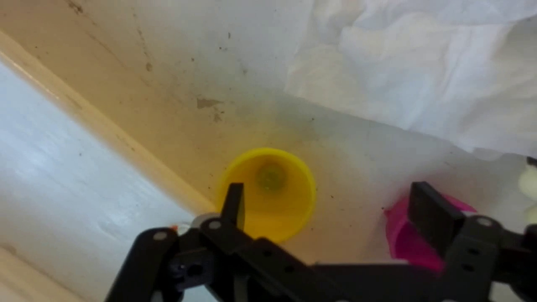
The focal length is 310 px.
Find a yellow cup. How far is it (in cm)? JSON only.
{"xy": [273, 172], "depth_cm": 20.7}
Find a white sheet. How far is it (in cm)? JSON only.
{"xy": [420, 65], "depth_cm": 16.9}
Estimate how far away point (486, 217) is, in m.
0.117
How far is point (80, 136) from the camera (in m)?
0.130
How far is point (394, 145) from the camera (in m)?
0.201
